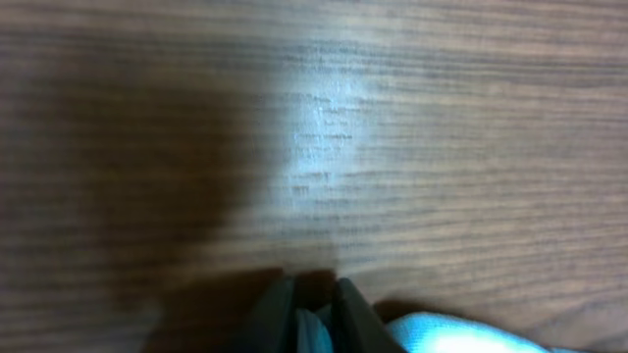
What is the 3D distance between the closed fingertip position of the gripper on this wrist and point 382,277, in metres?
0.025

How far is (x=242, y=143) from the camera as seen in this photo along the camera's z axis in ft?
0.293

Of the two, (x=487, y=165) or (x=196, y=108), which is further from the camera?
(x=487, y=165)

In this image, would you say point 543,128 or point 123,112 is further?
point 543,128

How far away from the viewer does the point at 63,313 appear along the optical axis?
8.5 centimetres

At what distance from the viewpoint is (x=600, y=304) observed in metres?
0.129

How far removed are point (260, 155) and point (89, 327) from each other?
2.63 inches

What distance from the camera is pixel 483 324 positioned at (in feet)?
0.380

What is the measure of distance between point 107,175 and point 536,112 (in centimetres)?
13.5

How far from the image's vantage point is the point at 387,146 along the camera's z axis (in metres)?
0.099

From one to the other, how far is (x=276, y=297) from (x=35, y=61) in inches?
3.19

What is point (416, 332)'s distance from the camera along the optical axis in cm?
10.4

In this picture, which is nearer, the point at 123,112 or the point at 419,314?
the point at 123,112

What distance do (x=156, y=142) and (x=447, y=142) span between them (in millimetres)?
87

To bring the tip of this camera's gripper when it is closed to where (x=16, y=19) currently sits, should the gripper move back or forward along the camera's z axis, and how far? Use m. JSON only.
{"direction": "back", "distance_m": 0.021}

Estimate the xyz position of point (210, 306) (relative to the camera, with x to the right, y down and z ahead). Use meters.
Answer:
(-0.031, 0.038, 0.094)

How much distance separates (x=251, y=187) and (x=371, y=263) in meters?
0.046

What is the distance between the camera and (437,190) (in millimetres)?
105

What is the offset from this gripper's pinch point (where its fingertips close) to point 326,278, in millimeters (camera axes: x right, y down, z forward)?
(4, -2, 5)

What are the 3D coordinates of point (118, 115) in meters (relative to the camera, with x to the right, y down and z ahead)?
(-0.051, -0.016, 0.081)

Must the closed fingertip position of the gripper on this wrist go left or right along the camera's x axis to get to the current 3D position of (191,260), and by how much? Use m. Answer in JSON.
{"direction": "left", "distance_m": 0.034}

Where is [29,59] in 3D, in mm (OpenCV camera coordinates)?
(-68, -28, 75)

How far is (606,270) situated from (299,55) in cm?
14.7

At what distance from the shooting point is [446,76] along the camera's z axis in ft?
0.327

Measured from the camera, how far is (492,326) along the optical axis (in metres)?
0.118
